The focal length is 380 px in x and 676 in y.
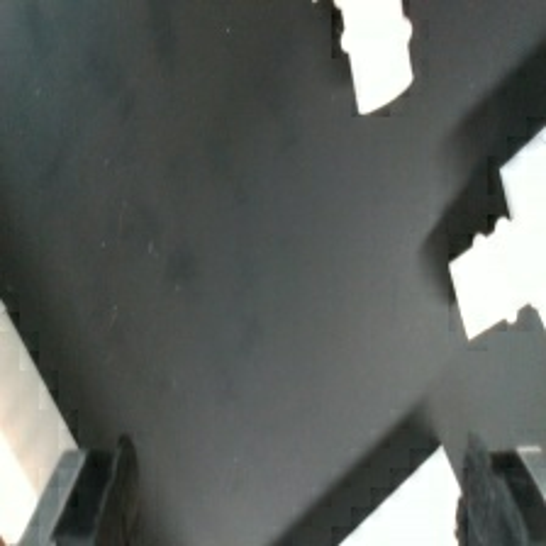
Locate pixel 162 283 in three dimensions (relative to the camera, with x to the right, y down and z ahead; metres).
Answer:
(-0.053, 0.004, 0.178)

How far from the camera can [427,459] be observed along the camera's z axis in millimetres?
194

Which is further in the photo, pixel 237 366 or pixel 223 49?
pixel 237 366

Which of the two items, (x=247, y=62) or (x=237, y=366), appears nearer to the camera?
(x=247, y=62)

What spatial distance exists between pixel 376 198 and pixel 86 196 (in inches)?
5.07

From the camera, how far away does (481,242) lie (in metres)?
0.167

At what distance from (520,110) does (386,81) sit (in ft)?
0.231

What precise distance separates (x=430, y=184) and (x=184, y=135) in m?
0.109

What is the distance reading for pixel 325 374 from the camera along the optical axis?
0.611ft

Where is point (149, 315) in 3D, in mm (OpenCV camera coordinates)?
(-60, 12, 181)

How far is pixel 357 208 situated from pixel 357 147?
1.5 cm

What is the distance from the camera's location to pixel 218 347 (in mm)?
184

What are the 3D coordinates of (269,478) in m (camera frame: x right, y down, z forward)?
(-0.004, 0.060, 0.196)

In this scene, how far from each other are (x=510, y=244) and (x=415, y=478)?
0.254 ft

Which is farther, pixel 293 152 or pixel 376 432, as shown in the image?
pixel 376 432

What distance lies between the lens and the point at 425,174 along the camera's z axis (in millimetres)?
170

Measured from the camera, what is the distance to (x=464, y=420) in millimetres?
191

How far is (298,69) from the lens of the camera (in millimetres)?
162

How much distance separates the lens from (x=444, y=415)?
0.623 feet

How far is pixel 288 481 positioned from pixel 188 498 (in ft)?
0.169

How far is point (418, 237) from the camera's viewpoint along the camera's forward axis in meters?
0.175
